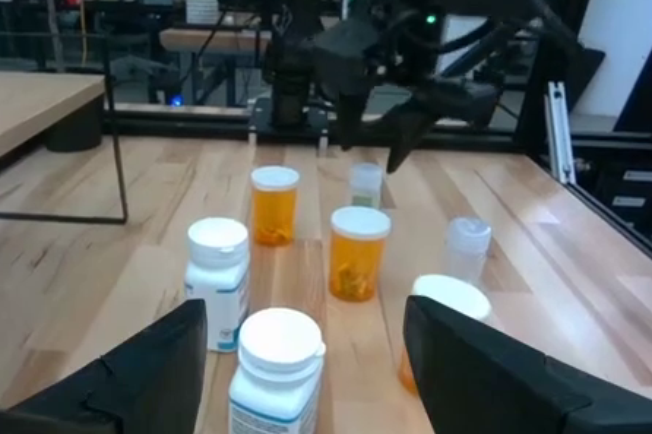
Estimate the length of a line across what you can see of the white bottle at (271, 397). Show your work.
Actual size ≈ 4.1 cm
Edge pixels: (230, 392), (316, 403)
Size in the image = √((316 - 230)² + (403 - 392)²) = 87 px
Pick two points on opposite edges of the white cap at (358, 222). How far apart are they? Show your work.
Actual size ≈ 4.5 cm
Edge pixels: (330, 219), (390, 227)
Size in the image = √((390 - 330)² + (227 - 219)²) = 61 px
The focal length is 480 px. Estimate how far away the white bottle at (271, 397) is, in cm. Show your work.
Distance = focal length × actual size / size in the image = 480 × 4.1 / 87 = 22.6 cm
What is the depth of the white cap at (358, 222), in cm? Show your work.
Distance = focal length × actual size / size in the image = 480 × 4.5 / 61 = 35.4 cm
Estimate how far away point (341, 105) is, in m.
0.452
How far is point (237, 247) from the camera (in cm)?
29.9
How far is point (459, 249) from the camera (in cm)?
37.1
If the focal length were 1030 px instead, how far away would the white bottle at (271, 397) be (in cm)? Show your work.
Distance = focal length × actual size / size in the image = 1030 × 4.1 / 87 = 48.5 cm
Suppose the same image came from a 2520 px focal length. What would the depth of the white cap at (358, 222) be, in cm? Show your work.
Distance = focal length × actual size / size in the image = 2520 × 4.5 / 61 = 185.9 cm
